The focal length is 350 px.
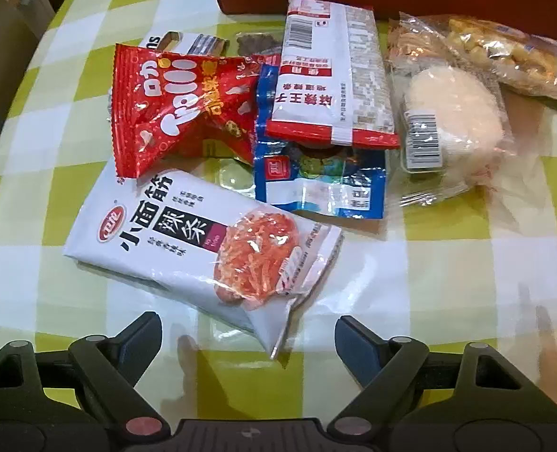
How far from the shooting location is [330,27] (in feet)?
0.61

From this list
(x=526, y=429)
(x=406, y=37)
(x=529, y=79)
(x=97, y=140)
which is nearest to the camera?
(x=526, y=429)

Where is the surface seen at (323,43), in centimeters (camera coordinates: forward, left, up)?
(18.0, -2.7, 10.3)

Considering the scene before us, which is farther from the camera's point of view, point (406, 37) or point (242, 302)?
point (406, 37)

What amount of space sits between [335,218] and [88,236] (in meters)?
0.13

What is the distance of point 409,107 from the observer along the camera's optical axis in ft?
0.54

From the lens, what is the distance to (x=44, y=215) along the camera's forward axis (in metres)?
0.20

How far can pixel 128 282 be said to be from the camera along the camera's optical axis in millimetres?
182

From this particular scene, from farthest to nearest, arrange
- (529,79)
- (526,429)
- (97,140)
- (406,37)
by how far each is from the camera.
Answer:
1. (97,140)
2. (406,37)
3. (529,79)
4. (526,429)

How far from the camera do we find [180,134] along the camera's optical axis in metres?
0.17

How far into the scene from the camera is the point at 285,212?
17.5 cm

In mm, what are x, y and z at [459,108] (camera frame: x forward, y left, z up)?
(155, -91, 59)

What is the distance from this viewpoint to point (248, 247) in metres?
0.16

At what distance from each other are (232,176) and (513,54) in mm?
175

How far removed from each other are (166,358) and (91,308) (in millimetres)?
55

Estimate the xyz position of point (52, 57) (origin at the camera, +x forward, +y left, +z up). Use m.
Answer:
(0.245, 0.198, 0.155)

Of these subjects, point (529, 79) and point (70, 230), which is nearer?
point (529, 79)

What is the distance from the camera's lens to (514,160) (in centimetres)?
18.8

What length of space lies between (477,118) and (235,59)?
134 millimetres

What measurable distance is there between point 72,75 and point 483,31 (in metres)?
0.29

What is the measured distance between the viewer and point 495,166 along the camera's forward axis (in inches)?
6.11

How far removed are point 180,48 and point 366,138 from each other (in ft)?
0.46
